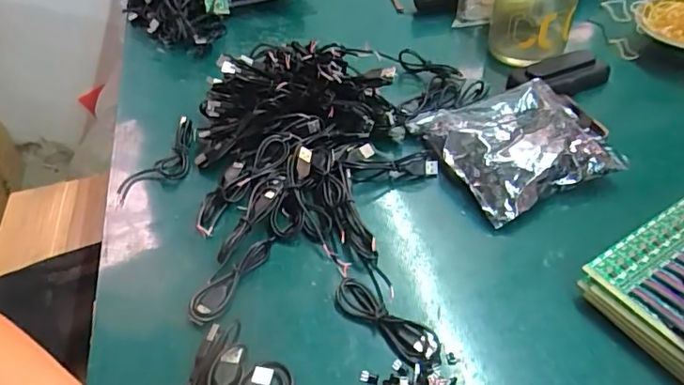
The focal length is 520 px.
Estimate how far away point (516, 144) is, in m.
0.470
